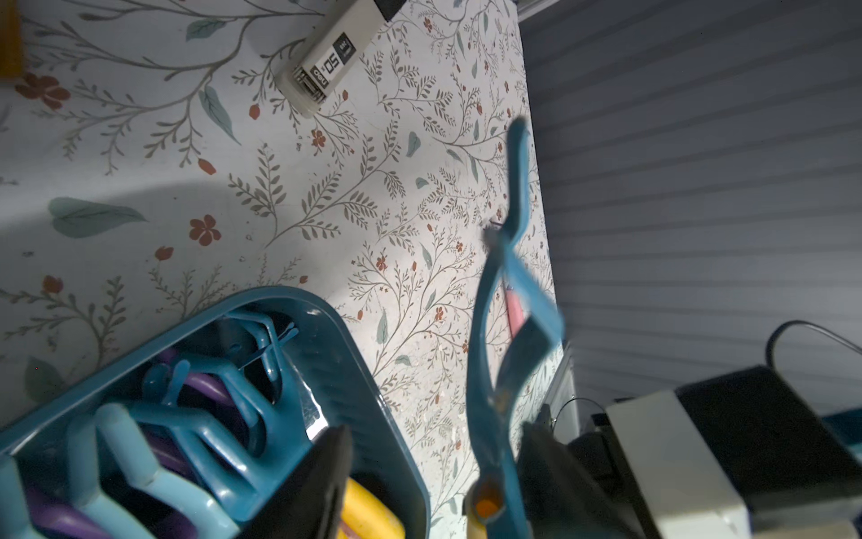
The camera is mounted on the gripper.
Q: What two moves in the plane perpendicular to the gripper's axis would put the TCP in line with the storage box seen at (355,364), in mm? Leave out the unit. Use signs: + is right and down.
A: [-48, 50]
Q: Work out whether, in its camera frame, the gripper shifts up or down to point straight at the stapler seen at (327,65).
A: up
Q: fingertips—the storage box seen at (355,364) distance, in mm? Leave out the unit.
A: 109
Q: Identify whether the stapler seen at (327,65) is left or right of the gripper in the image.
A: left
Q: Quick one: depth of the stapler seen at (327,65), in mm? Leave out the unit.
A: 206
